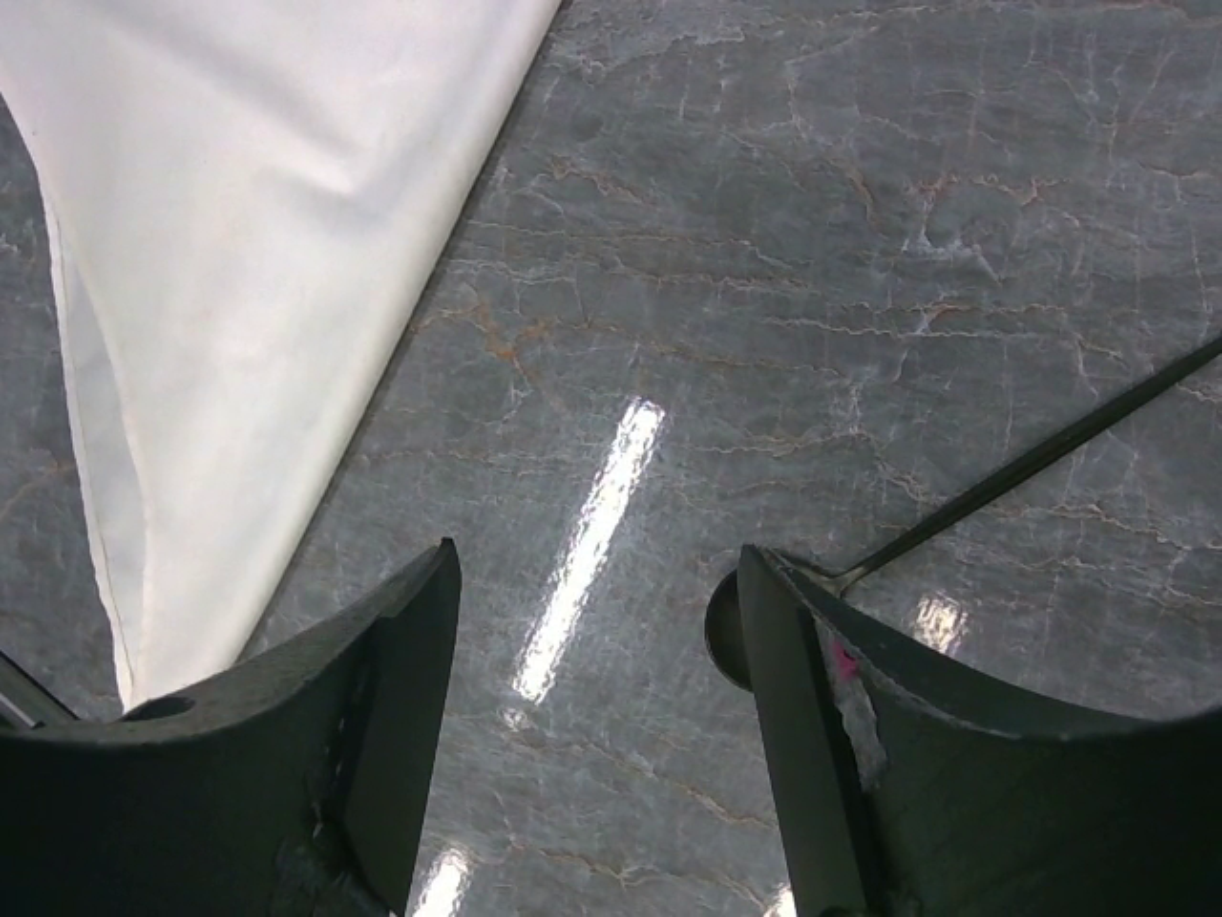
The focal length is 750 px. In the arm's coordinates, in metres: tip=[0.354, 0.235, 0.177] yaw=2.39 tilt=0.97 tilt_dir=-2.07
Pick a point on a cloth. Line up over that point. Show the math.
Cloth: at (256, 167)
Spot straight below the gripper: (736, 534)
Offset right in the image ≈ -0.246 m
Offset up in the image ≈ 0.188 m
Image right, in the arm's axes = (cos(yaw), sin(yaw)) = (cos(2.39), sin(2.39)) = (-0.731, 0.683)
Image up, in the arm's axes = (-sin(yaw), cos(yaw)) = (-0.683, -0.731)
Move = offset right · image right + offset up · image up = -0.246 · (-0.731, 0.683) + 0.188 · (-0.683, -0.731) = (0.051, -0.305) m
Target = tip + move = (0.354, 0.235) + (0.051, -0.305) = (0.405, -0.070) m
Distance to move = √(0.051² + (-0.305)²) = 0.309 m
Already lined up (within 0.02 m)? 0.309 ≥ 0.02, so no
